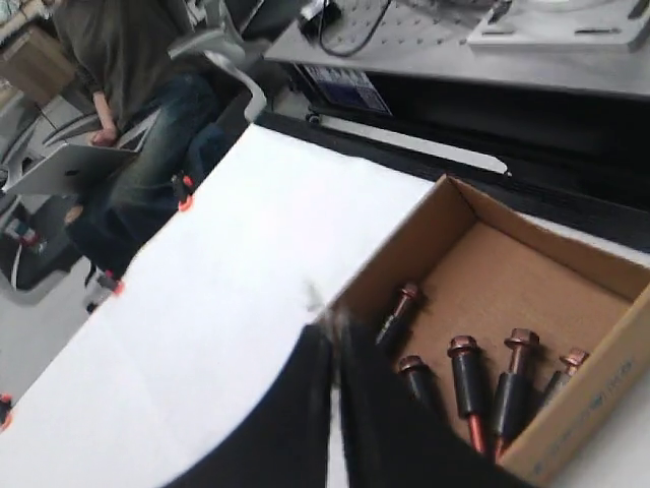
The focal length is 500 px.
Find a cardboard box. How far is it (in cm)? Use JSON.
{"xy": [495, 273], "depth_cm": 32.8}
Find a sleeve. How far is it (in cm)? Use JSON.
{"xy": [84, 75], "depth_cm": 171.9}
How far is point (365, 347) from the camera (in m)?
0.101
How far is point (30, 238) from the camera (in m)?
1.788
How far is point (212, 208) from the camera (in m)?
0.600
